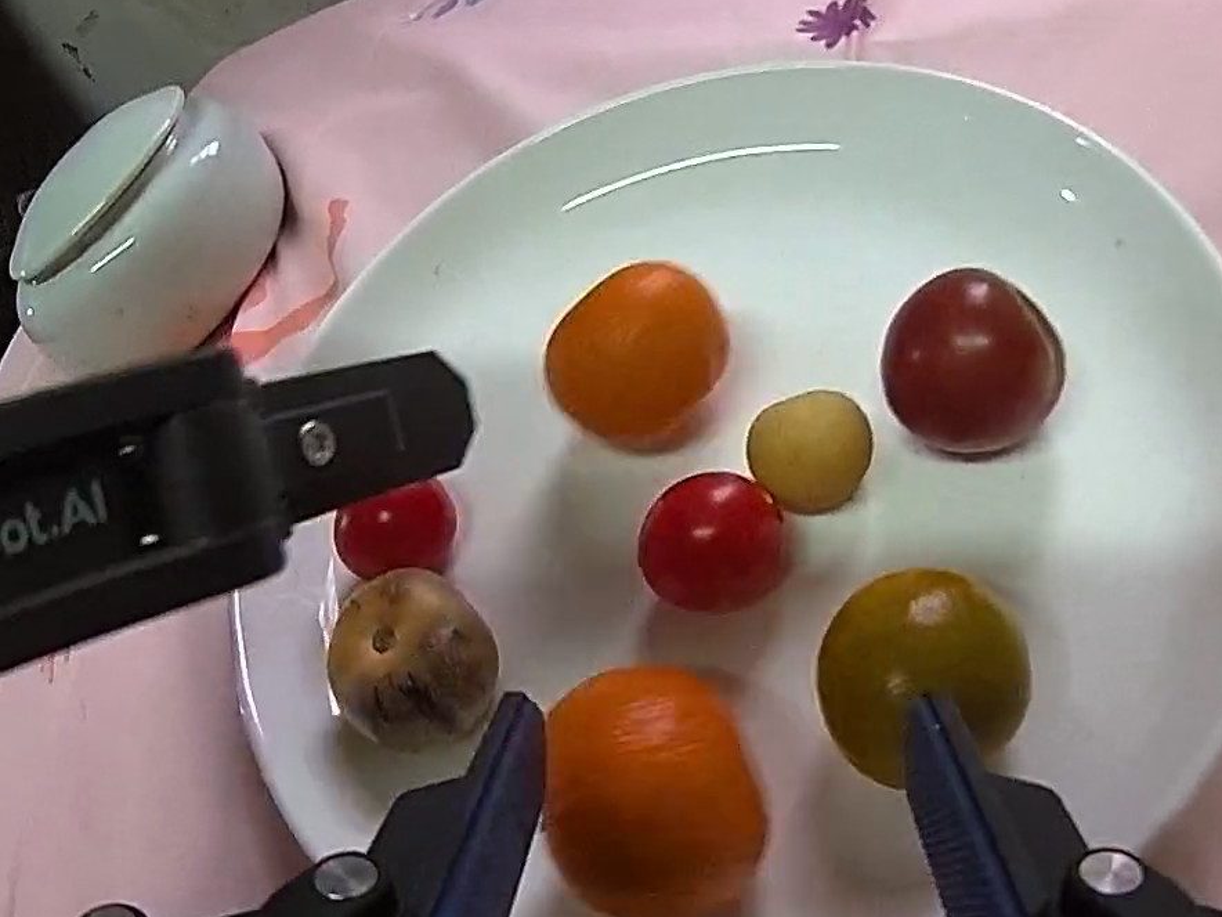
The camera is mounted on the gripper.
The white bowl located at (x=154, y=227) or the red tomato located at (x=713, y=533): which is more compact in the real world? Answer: the red tomato
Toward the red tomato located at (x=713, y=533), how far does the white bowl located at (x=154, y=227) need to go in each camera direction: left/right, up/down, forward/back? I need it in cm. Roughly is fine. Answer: right by 22 centimeters; down by 11 centimeters; back by 9 centimeters
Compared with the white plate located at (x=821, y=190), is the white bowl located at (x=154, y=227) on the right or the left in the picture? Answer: left
